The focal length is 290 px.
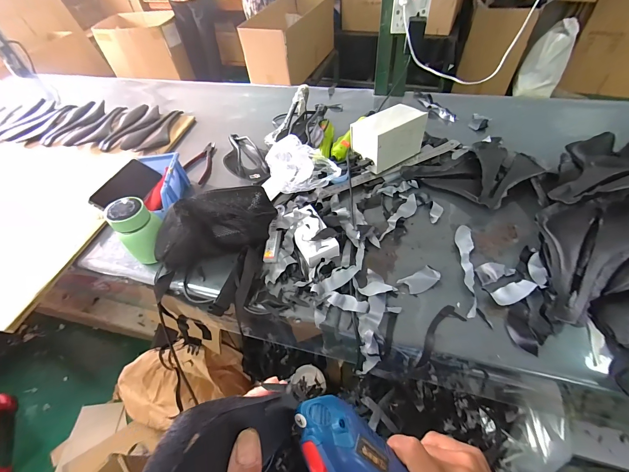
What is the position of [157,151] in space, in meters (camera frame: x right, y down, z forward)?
(-0.443, -0.237, 0.805)

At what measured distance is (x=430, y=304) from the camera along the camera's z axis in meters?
0.474

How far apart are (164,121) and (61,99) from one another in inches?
45.41

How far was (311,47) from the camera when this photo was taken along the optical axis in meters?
2.259

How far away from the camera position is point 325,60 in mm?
2367

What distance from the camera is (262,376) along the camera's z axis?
3.374 ft

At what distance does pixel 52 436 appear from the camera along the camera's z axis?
1229 mm

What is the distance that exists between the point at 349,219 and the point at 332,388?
671 mm

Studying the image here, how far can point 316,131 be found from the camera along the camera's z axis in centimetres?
71.5

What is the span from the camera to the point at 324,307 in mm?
477

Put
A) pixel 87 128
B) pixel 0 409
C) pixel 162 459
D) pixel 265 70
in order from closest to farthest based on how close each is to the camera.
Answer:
1. pixel 162 459
2. pixel 87 128
3. pixel 0 409
4. pixel 265 70

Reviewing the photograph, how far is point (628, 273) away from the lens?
1.378 feet

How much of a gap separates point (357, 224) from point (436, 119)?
494 millimetres

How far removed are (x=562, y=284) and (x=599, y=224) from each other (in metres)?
0.123

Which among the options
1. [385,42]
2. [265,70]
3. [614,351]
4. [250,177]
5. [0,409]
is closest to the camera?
[614,351]

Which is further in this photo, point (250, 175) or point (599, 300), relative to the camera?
point (250, 175)

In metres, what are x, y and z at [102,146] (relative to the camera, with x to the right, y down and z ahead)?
(-0.613, -0.258, 0.822)

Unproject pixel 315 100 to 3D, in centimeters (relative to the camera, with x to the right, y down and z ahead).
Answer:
(0.2, -44.8, 94.2)

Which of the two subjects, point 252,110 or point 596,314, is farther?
point 252,110

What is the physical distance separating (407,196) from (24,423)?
177.7 cm

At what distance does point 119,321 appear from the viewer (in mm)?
1259

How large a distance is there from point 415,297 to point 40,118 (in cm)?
132.9
